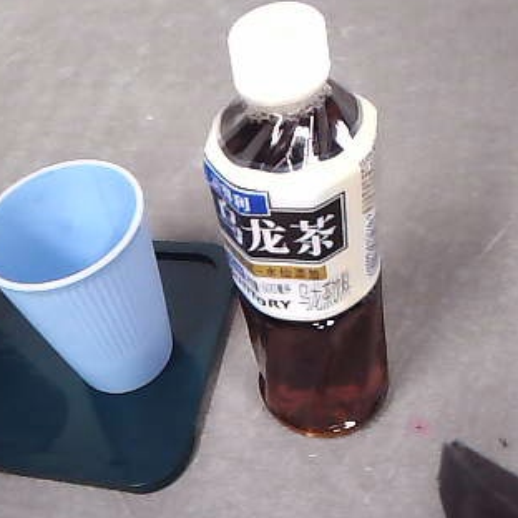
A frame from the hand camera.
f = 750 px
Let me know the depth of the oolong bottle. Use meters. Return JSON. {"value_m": 0.253}
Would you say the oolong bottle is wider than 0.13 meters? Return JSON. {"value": false}
